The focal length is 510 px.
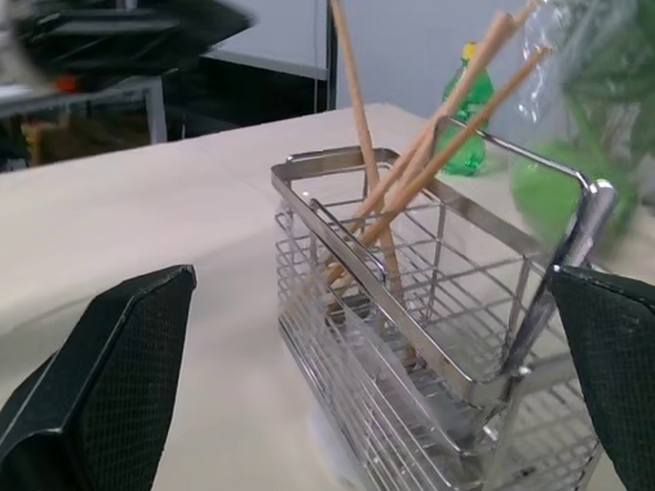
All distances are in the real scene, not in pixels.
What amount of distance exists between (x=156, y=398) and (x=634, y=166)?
0.409 metres

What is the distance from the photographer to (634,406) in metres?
0.077

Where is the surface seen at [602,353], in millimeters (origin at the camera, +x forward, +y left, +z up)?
(86, -45, -18)

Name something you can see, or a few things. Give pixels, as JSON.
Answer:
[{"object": "metal spoon", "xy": [588, 222]}]

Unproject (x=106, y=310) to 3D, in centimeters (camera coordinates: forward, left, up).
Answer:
(7.2, 3.2, -0.9)

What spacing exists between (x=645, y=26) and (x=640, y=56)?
0.059 feet

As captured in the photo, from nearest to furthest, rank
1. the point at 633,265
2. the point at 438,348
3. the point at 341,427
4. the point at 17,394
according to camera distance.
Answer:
1. the point at 17,394
2. the point at 438,348
3. the point at 341,427
4. the point at 633,265

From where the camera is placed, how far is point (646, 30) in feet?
1.124

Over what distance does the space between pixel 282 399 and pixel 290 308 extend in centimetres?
6.3

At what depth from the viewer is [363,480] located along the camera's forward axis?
284mm

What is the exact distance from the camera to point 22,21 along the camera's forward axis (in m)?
0.240

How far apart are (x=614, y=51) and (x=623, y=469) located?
35.3 centimetres

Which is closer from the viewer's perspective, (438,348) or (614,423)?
(614,423)

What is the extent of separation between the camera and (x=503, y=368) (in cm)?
17.2

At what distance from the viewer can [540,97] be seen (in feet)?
1.359

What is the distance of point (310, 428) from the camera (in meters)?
0.315

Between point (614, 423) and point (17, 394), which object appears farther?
point (614, 423)

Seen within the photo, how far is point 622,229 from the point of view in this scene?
0.419 meters
